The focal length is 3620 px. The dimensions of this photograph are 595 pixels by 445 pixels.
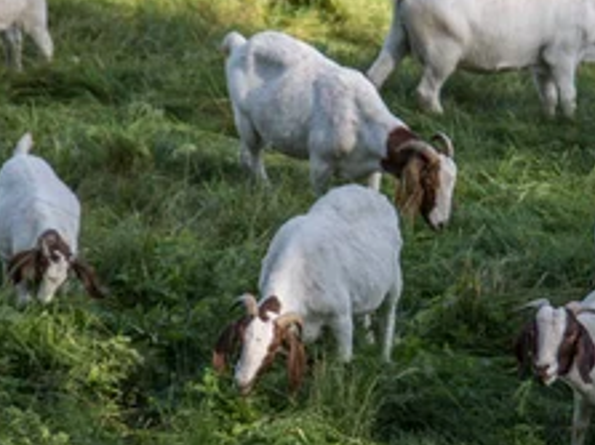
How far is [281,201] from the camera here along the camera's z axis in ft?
67.8

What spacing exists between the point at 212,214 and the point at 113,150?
5.33ft

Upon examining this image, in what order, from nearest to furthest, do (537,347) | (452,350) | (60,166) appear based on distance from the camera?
(537,347) → (452,350) → (60,166)

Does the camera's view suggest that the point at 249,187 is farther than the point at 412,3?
No

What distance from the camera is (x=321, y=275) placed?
649 inches

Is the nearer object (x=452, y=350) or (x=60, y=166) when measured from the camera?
(x=452, y=350)

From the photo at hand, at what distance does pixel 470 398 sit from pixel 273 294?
1.00 m

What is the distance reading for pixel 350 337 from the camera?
1673 cm

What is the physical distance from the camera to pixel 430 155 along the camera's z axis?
19970mm

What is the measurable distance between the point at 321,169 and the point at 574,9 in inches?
241

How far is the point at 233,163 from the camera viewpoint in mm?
22449

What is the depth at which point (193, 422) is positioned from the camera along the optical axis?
14.5m

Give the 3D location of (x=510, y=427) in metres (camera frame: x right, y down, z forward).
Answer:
(0.93, 0.89, 15.72)

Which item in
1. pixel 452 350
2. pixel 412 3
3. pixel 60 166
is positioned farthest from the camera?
pixel 412 3

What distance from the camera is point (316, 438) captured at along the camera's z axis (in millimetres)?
14437

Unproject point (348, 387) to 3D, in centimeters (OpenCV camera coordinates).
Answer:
(22, 71, 1548)

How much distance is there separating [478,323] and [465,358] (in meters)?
1.00

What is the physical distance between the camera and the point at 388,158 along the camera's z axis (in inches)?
813

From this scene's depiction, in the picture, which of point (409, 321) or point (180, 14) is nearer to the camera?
point (409, 321)

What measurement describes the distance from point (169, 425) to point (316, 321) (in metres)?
2.03

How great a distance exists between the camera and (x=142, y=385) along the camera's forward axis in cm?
1573

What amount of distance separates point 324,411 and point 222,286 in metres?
2.61

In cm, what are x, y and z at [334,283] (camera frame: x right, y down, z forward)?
(17, 28, 1651)
